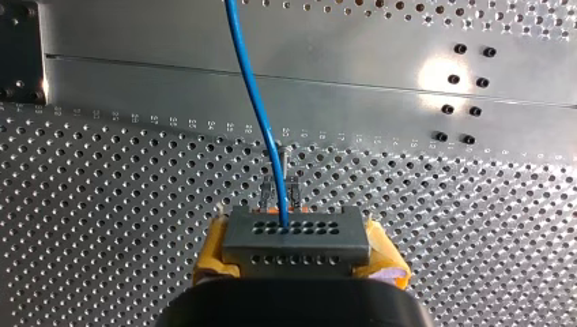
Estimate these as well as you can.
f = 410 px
need distance the surface at (x=451, y=70) to the surface at (x=86, y=105)
about 14.9 inches

Say the depth of the surface at (x=26, y=284).
about 19.4 inches

Can you tell how far the surface at (x=451, y=70) is from the camera?
about 16.6 inches

How far into the scene is the surface at (x=538, y=32), counting from the camera?
about 16.2 inches

How far does the surface at (x=157, y=53) lie from the point of view of this shot?
about 16.3 inches

Camera distance of the surface at (x=59, y=109)?
about 16.9 inches

Could you tell me how far apart the surface at (x=538, y=32) and the surface at (x=59, y=109) really are?
about 19.5 inches

What's the depth to the surface at (x=86, y=105)?
about 16.9 inches

